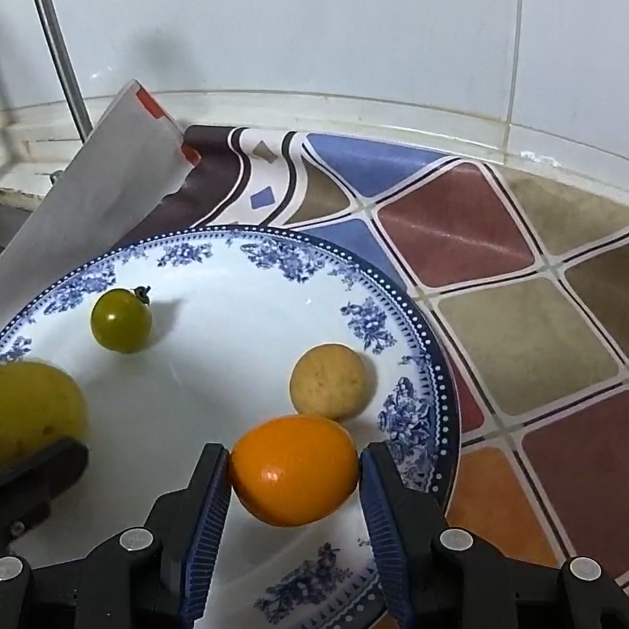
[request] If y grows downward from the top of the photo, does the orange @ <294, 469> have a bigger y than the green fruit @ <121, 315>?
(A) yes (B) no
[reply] (A) yes
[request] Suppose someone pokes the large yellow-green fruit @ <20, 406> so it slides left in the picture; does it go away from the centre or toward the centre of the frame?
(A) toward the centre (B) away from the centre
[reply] (B) away from the centre
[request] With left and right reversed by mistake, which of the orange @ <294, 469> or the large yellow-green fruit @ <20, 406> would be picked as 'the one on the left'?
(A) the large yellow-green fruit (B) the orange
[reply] (B) the orange
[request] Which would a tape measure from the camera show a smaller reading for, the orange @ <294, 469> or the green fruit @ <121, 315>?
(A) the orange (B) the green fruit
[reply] (A) the orange
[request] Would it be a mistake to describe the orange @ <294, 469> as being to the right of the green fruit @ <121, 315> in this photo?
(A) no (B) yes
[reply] (A) no
